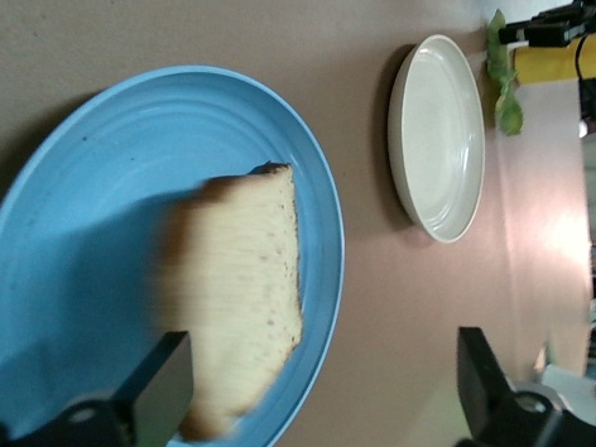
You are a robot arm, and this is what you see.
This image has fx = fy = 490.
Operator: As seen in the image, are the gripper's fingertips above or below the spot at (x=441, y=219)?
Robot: below
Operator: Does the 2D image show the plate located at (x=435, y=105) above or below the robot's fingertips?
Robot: above
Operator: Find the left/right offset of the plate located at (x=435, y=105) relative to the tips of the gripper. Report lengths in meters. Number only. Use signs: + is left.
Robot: -0.089
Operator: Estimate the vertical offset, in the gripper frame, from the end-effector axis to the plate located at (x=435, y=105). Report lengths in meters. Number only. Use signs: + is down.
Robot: -0.086
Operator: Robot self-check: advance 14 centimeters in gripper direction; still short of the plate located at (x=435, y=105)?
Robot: yep
